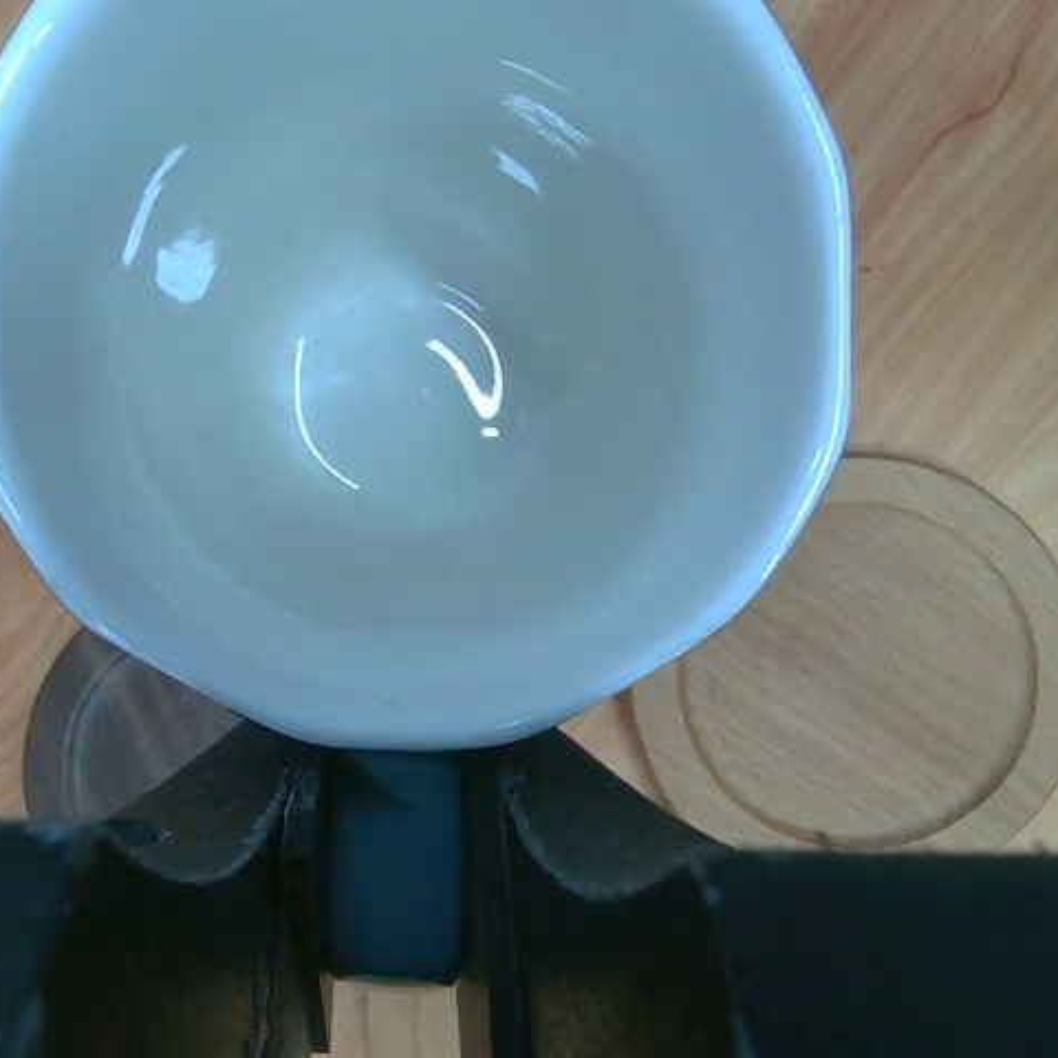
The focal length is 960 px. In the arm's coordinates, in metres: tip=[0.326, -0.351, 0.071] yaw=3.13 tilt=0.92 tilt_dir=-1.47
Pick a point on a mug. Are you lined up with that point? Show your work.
Mug: pixel (406, 254)
Going straight down, the gripper lands at: (435, 626)
Offset right in the image ≈ 0.006 m (measured parallel to the ground, though from here the point appears left of the landing spot)
Offset up in the image ≈ 0.048 m
Image right, in the arm's axes = (cos(yaw), sin(yaw)) = (cos(3.13), sin(3.13)) = (-1.000, 0.012)
Image up, in the arm's axes = (-sin(yaw), cos(yaw)) = (-0.012, -1.000)
Move = offset right * image right + offset up * image up = 0.006 * (-1.000, 0.012) + 0.048 * (-0.012, -1.000) = (-0.007, -0.048) m
New position = tip + move = (0.326, -0.351) + (-0.007, -0.048) = (0.319, -0.399) m
Distance to move = sqrt((-0.007)^2 + (-0.048)^2) = 0.049 m
Lined up (within 0.02 m)? 0.049 >= 0.02, so no
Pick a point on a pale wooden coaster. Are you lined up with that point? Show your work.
Pale wooden coaster: pixel (860, 726)
Going straight down, the gripper lands at: (435, 626)
Offset right in the image ≈ 0.088 m
Offset up in the image ≈ -0.019 m
Image right, in the arm's axes = (cos(yaw), sin(yaw)) = (cos(3.13), sin(3.13)) = (-1.000, 0.012)
Image up, in the arm's axes = (-sin(yaw), cos(yaw)) = (-0.012, -1.000)
Move = offset right * image right + offset up * image up = 0.088 * (-1.000, 0.012) + (-0.019) * (-0.012, -1.000) = (-0.088, 0.020) m
New position = tip + move = (0.326, -0.351) + (-0.088, 0.020) = (0.238, -0.331) m
Distance to move = sqrt((-0.088)^2 + 0.020^2) = 0.090 m
Lined up (within 0.02 m)? 0.090 >= 0.02, so no
